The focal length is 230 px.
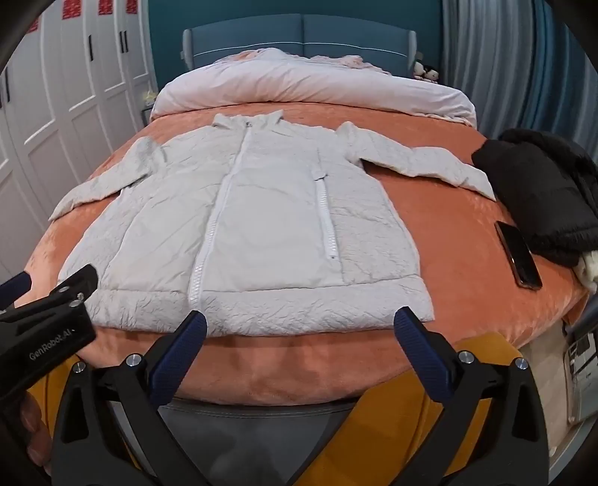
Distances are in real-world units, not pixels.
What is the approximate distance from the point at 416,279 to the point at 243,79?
3.444ft

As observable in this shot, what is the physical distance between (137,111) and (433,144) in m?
2.142

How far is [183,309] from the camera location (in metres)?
0.199

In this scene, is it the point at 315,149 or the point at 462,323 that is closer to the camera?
the point at 462,323

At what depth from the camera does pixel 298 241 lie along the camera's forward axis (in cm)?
25.4

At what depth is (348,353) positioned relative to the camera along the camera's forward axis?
0.684 feet

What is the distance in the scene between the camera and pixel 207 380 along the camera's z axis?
0.607 ft

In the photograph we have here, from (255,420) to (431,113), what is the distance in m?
1.278

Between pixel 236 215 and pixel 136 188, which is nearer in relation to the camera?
pixel 236 215

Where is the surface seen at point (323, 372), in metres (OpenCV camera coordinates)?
(0.024, 0.125, 0.196)

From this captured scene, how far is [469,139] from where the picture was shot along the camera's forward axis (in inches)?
28.44

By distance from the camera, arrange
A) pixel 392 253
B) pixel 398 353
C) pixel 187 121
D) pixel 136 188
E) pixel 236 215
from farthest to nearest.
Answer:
pixel 187 121 → pixel 136 188 → pixel 236 215 → pixel 392 253 → pixel 398 353

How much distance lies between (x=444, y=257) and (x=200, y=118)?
0.979 m

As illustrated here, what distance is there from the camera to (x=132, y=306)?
189 mm

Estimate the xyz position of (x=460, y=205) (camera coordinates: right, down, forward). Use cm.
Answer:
(32.9, -7.6, 37.8)

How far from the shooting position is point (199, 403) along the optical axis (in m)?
0.172

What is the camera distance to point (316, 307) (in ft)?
0.649

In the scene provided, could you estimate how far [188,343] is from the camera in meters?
0.085

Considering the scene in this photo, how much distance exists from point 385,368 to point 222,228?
0.244m

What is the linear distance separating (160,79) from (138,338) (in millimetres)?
2406

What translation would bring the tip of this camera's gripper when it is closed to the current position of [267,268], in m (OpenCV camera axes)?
(-0.033, -0.011, 0.098)

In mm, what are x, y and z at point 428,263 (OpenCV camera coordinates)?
(181, 28, 283)

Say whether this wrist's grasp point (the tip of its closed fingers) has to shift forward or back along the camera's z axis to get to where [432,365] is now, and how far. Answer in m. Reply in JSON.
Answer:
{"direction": "back", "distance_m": 0.062}

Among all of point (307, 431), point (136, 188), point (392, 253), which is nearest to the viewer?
point (307, 431)

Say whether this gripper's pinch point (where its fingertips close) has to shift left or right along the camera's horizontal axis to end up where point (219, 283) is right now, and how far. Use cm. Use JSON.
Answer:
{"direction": "left", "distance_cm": 8.0}

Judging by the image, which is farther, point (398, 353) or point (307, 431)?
point (398, 353)

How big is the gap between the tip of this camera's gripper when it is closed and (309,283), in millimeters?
90
